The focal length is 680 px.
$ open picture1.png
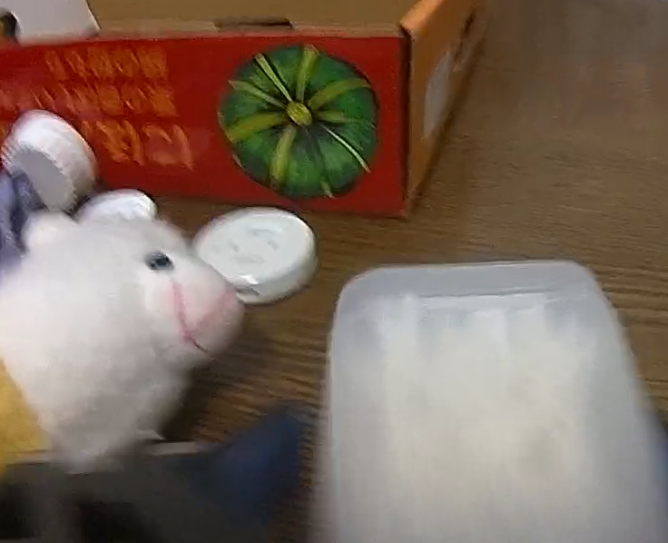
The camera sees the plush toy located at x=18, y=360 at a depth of 130mm.
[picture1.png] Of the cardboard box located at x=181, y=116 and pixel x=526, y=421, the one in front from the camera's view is pixel x=526, y=421.
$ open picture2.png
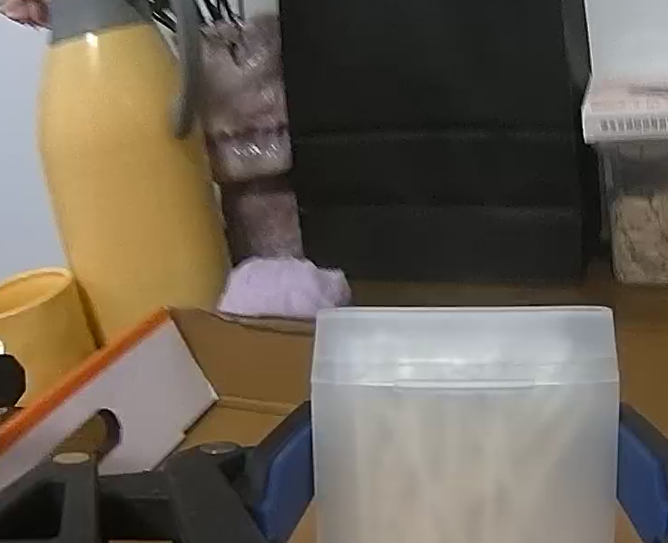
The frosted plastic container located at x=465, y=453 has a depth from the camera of 113mm.
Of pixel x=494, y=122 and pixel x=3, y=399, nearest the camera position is pixel x=3, y=399.
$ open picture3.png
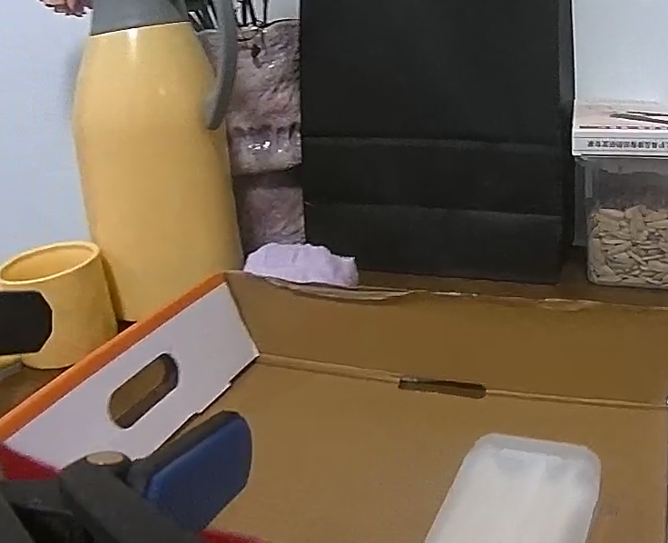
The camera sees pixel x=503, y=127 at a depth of 557mm.
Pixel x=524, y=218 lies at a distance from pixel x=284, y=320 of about 237mm.
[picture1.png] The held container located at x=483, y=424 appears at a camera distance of 108mm.
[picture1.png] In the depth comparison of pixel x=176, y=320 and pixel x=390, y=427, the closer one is pixel x=390, y=427.
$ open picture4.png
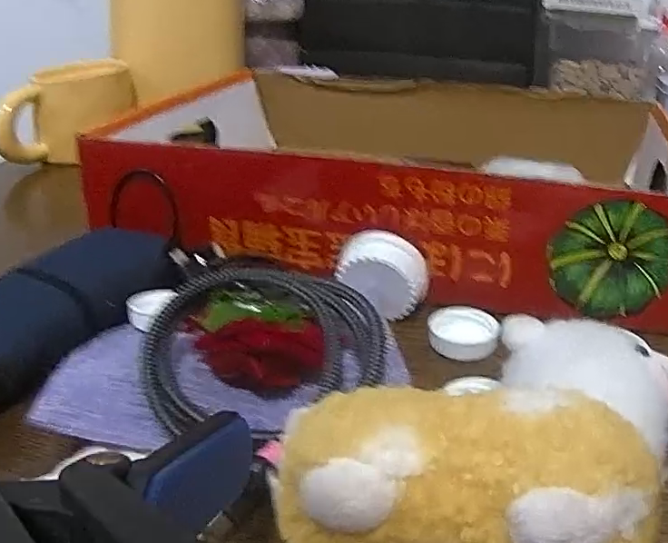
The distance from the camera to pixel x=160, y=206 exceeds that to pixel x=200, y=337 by 98mm.
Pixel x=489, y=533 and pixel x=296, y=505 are 51mm apart.
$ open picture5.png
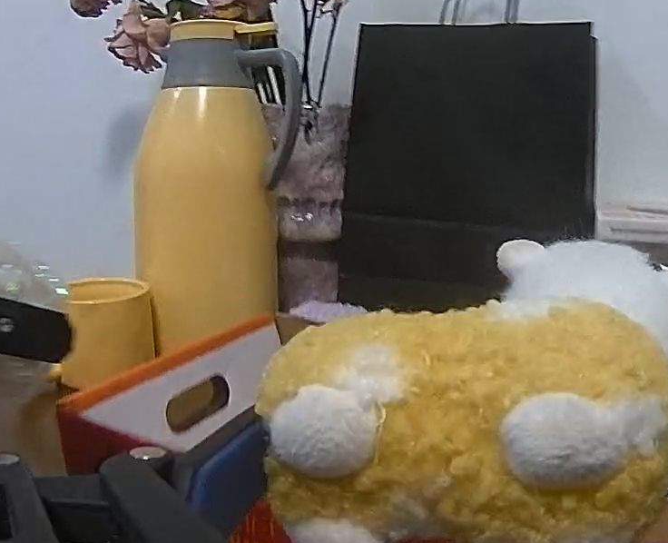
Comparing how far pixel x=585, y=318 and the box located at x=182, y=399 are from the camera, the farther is the box located at x=182, y=399.
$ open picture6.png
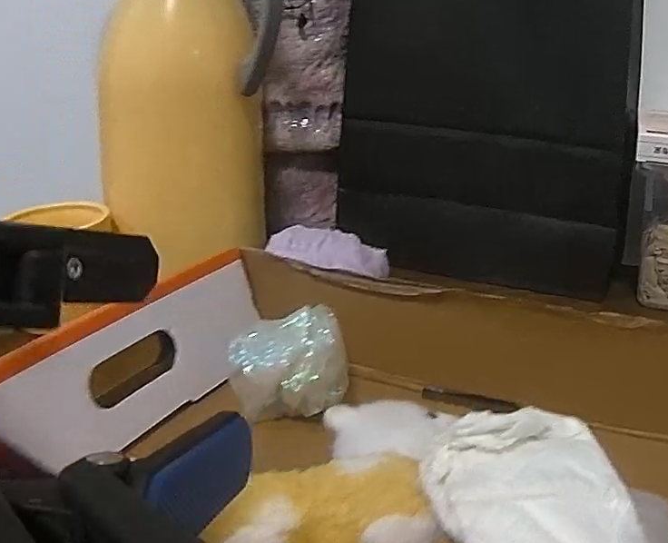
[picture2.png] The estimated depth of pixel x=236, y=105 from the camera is 591mm.
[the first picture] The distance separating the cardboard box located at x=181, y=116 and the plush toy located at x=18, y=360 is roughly 135mm.
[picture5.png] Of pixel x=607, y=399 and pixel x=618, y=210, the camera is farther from pixel x=618, y=210.
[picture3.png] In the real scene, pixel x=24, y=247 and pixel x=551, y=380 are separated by 951mm, point to point.
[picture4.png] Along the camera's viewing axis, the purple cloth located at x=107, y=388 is 239mm out.
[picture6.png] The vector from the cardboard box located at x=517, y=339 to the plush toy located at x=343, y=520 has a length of 176mm.
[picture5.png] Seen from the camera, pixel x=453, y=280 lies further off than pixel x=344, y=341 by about 530mm.
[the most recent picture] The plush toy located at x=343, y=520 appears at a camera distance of 217mm.
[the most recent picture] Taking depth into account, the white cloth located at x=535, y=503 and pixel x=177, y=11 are 428mm apart.
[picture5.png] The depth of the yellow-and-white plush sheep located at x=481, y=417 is 114mm.
